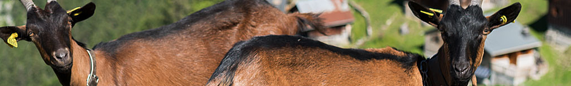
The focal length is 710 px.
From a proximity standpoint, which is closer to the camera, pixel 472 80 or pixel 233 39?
pixel 472 80

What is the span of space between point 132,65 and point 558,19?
71.2 meters

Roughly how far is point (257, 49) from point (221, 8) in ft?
13.7

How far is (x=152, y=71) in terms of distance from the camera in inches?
400

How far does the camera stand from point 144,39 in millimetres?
10723

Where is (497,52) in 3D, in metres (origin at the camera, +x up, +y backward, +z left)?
(-0.88, -64.78, -18.89)

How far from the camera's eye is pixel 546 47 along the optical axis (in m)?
71.8

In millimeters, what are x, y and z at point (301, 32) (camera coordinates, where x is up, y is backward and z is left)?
(189, -12389, -275)

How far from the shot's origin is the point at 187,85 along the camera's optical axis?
34.0 ft

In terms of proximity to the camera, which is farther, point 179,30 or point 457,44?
point 179,30

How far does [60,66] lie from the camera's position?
334 inches

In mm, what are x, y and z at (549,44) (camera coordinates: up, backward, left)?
(-199, -72944, -26338)

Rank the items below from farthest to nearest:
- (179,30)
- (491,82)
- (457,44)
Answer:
(491,82), (179,30), (457,44)

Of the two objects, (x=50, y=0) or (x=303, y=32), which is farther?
(x=303, y=32)

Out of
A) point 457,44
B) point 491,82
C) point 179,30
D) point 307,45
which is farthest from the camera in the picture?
point 491,82

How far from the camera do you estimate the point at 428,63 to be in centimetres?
795

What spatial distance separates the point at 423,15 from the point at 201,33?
462 centimetres

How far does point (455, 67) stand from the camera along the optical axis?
7.02 metres

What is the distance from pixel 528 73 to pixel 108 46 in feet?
193

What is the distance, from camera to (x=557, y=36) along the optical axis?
241ft

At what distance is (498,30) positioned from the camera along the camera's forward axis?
226 ft

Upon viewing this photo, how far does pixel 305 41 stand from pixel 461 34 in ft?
6.63

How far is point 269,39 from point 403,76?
5.21 feet
